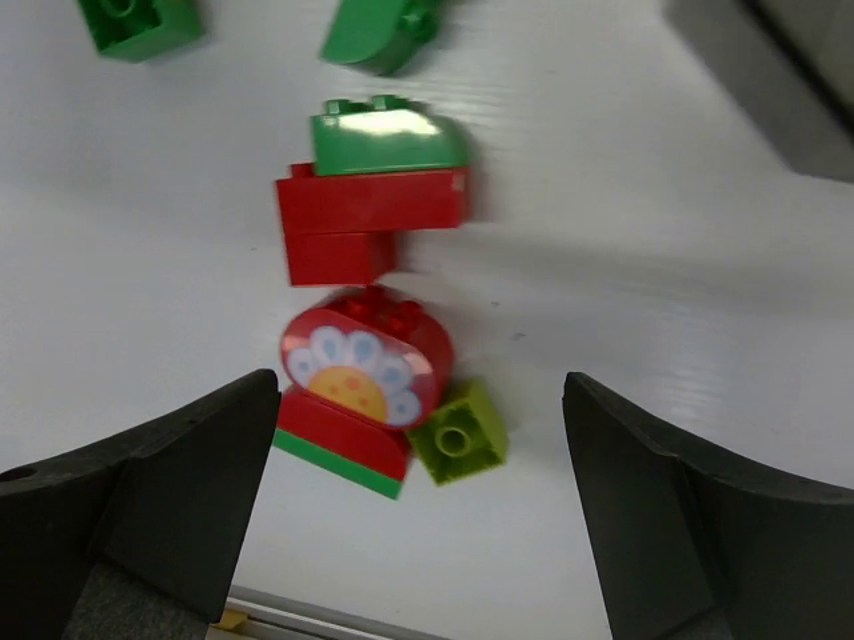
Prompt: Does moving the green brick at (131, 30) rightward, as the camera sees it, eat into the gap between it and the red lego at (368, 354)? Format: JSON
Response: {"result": "yes"}

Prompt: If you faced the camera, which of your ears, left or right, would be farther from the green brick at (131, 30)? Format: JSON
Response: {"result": "left"}

